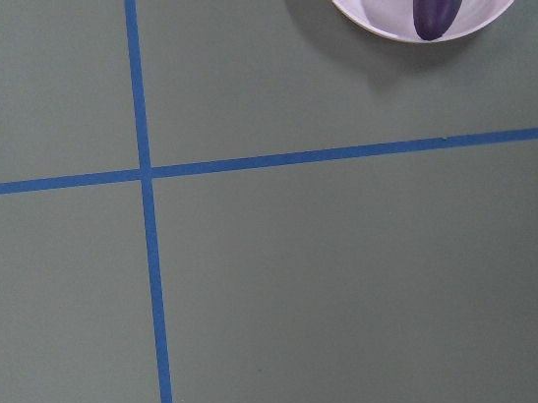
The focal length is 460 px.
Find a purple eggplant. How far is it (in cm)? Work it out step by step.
Location: (433, 15)
Endpoints: (414, 20), (453, 20)
Apparent span = 453 - 414 = 39 px
Real span ≈ 3.0 cm
Depth = focal length * real span / apparent span = 460 * 3.0 / 39 = 35.4 cm
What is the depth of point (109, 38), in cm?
41.7
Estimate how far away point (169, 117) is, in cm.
41.3
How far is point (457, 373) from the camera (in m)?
0.40
